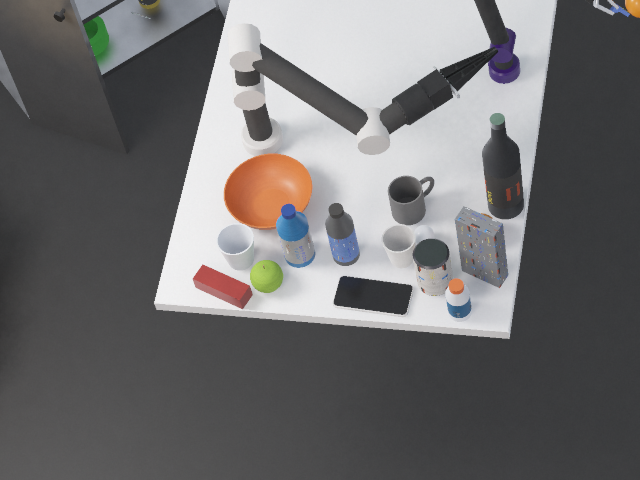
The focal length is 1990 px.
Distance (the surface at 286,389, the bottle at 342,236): 0.8 metres
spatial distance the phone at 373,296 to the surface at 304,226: 0.2 metres
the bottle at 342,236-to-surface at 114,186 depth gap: 1.0 metres
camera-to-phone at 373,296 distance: 4.1 metres
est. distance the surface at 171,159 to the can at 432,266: 1.3 metres
